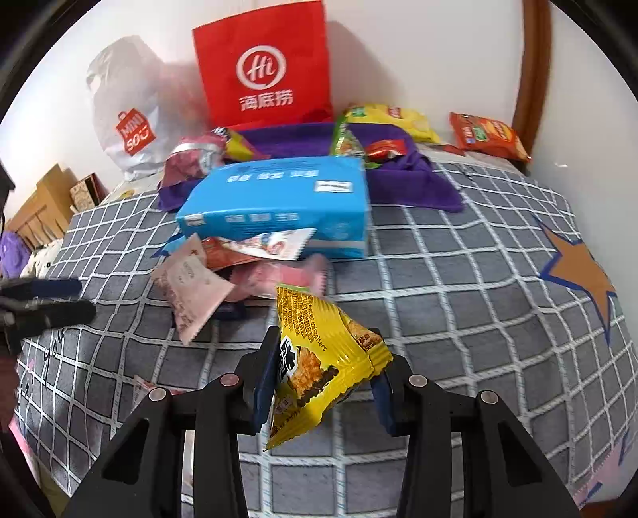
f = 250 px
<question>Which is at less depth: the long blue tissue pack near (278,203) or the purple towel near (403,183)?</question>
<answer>the long blue tissue pack</answer>
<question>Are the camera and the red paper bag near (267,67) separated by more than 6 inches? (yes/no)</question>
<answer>yes</answer>
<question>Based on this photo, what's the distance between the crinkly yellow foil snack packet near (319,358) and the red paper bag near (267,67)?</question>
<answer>~17.1 inches</answer>
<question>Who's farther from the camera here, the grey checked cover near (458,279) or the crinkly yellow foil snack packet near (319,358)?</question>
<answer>the grey checked cover</answer>
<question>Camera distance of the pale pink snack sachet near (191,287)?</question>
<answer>~5.8 inches</answer>
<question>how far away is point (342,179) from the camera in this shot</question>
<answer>~7.1 inches</answer>
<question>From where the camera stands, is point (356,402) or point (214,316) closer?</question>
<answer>point (356,402)</answer>
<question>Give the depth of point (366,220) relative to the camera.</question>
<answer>~6.6 inches</answer>
